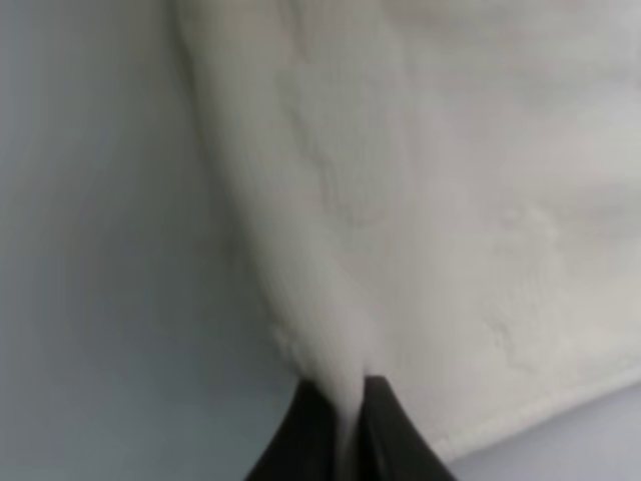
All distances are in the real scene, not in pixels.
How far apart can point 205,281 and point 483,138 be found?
0.078 meters

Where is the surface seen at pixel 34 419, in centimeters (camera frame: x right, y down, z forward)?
(-7.1, 4.4, 15.2)

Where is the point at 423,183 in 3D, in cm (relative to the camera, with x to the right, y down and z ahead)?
(2.5, -1.5, 15.2)

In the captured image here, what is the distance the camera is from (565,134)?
161mm

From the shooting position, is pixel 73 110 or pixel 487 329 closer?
pixel 73 110

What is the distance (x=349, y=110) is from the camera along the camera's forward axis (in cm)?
14.5

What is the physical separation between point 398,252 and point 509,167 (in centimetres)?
3.7

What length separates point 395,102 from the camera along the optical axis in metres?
0.148

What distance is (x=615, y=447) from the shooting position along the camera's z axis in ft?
0.600

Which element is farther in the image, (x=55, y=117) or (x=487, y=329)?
(x=487, y=329)

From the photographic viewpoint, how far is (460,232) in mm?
157

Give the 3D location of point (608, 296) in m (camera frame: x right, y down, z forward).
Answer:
(0.079, 0.015, 0.171)

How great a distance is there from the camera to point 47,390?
150mm

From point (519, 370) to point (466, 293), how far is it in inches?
1.10

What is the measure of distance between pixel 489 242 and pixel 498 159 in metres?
0.021

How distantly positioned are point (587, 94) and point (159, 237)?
0.375 feet

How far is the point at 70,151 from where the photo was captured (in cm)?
13.4

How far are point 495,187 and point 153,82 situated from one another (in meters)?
0.088

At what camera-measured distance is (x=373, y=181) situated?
0.488 feet

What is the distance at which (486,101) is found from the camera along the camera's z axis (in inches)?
6.11
